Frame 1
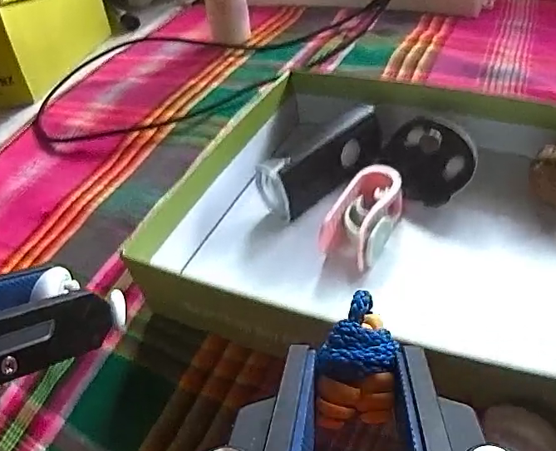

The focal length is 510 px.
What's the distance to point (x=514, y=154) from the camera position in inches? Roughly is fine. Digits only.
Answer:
9
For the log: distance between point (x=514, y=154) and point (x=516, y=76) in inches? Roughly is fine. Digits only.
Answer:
3
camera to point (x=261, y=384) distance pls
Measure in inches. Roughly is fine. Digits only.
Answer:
7
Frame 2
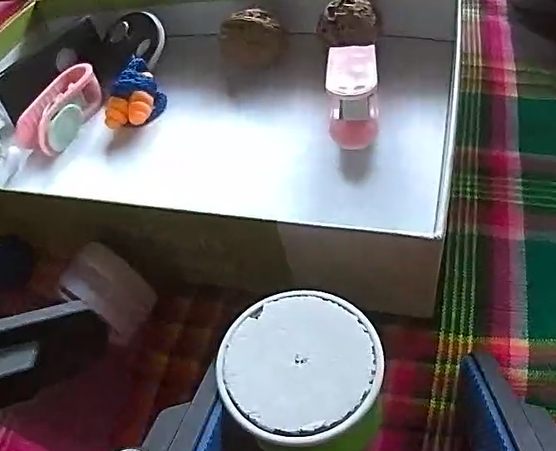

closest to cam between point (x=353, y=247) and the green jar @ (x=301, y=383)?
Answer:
green jar @ (x=301, y=383)
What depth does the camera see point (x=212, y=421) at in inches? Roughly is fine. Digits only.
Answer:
4
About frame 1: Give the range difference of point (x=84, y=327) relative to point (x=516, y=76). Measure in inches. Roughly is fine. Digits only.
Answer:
-6
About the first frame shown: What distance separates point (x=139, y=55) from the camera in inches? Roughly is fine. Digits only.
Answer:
17
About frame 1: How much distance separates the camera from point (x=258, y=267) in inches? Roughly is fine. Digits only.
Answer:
9
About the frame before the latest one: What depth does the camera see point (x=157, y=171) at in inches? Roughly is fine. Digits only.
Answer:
11
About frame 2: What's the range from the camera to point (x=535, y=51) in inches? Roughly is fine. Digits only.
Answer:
8
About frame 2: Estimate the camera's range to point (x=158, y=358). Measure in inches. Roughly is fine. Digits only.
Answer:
5
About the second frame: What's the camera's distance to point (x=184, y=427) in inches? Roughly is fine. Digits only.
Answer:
4
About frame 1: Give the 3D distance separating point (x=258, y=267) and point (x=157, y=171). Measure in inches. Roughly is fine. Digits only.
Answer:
4
